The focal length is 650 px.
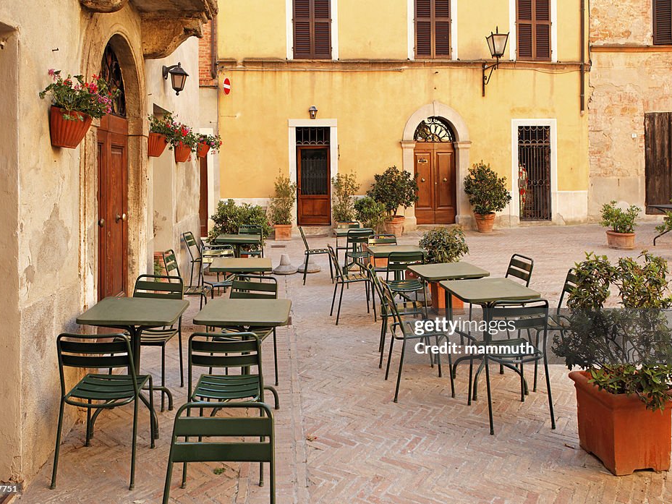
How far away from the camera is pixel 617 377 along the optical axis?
369 centimetres

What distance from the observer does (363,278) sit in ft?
27.9

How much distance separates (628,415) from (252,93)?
1547cm

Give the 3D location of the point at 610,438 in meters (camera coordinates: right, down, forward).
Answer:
(1.55, 1.06, 3.68)

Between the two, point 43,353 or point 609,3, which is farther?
point 609,3

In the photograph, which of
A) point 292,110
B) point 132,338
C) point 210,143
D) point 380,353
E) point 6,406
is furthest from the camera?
point 292,110

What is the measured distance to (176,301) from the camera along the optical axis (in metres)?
4.80

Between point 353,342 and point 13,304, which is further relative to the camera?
point 353,342

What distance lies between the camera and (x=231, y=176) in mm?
17651

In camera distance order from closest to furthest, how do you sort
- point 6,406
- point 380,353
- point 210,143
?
point 6,406, point 380,353, point 210,143

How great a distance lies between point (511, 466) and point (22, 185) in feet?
10.8

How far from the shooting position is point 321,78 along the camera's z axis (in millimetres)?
17763

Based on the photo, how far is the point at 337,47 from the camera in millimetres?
17844

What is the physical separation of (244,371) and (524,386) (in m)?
2.15

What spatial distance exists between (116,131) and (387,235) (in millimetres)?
4571

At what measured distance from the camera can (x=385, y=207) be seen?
54.4 feet

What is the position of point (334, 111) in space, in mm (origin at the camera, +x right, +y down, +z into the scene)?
(-40, -3870, 17828)

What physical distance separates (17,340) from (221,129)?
47.6 ft

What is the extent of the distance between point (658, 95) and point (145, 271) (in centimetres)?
1717

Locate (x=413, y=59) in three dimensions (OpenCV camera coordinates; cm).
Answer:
(215, -534, 1797)

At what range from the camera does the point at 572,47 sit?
61.5 ft

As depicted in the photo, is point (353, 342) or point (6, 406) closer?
point (6, 406)

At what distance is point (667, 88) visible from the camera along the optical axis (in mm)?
19056
